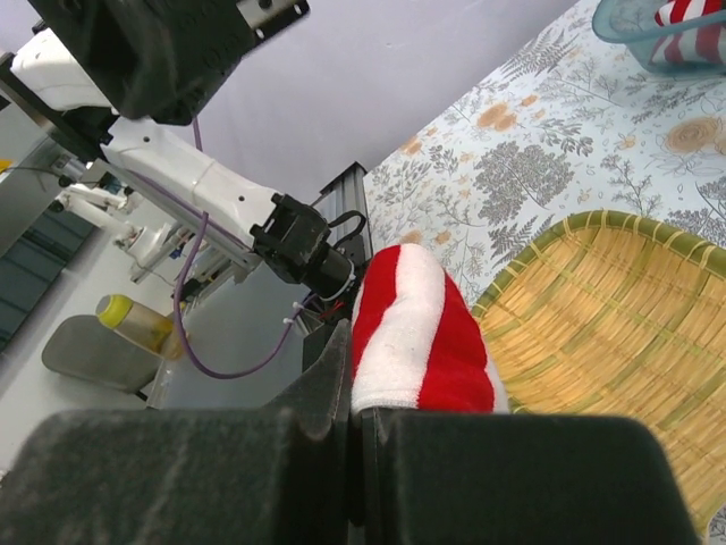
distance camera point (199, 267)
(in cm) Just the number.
108.6

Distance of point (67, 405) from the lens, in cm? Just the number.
211.3

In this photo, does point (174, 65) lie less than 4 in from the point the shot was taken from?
No

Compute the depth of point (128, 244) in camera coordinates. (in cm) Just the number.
139.5

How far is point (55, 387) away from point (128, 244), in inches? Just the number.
47.6

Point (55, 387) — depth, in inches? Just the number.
83.2

